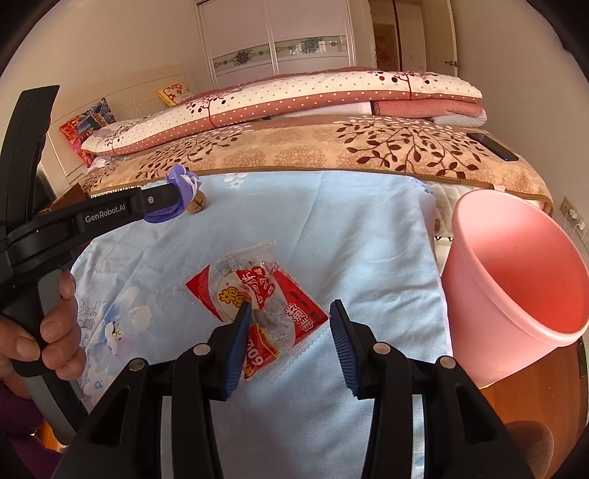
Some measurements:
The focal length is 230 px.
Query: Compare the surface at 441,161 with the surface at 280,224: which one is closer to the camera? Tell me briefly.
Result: The surface at 280,224, I think.
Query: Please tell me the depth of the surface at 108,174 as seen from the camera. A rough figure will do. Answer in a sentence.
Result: It's roughly 67 cm from the lens.
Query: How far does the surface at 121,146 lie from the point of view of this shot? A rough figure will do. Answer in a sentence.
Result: The depth is 74 cm.
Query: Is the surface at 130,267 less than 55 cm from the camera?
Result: Yes
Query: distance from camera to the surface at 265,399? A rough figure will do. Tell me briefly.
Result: Maybe 13 cm.
